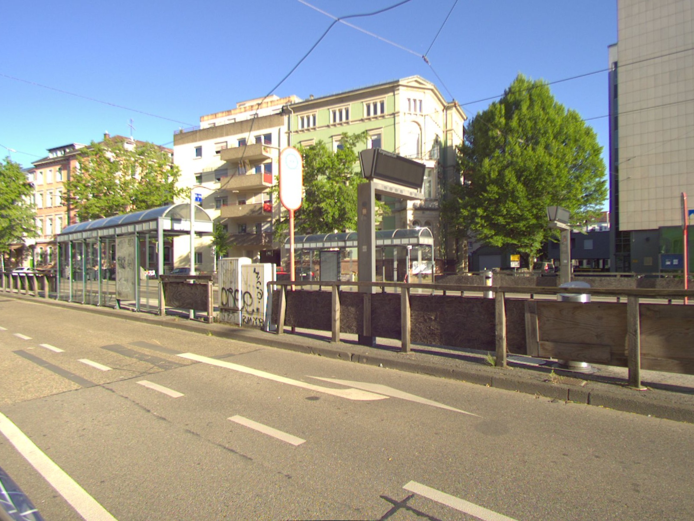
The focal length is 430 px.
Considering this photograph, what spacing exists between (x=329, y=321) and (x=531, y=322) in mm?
3339

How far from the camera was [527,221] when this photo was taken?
3407 cm

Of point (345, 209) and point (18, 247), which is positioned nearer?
point (345, 209)

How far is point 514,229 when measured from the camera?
104 feet

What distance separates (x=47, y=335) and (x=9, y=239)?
5746 cm

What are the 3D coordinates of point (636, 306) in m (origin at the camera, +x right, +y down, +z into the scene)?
(3.06, 0.47, 4.67)

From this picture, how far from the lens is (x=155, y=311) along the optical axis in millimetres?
12574

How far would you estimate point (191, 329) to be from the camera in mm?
9413

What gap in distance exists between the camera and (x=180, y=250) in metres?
46.7

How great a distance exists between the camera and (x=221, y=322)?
959 cm

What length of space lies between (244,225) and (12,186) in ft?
113

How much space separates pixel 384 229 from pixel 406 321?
3004cm

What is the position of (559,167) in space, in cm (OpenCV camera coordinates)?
(1408, -598, 2908)

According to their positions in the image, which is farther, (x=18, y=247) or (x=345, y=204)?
(x=18, y=247)

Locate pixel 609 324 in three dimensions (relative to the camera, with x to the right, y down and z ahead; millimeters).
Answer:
(2900, 691, 4860)

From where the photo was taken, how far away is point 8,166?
55.9 m

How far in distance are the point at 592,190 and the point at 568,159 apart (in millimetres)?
6332

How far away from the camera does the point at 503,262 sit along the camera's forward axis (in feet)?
163

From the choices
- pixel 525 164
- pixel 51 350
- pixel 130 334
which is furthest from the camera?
pixel 525 164

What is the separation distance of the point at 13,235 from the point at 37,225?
7.62m

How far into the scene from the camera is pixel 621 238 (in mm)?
46105

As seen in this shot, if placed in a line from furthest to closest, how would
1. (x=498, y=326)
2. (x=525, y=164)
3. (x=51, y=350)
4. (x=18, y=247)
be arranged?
(x=18, y=247) > (x=525, y=164) > (x=51, y=350) > (x=498, y=326)
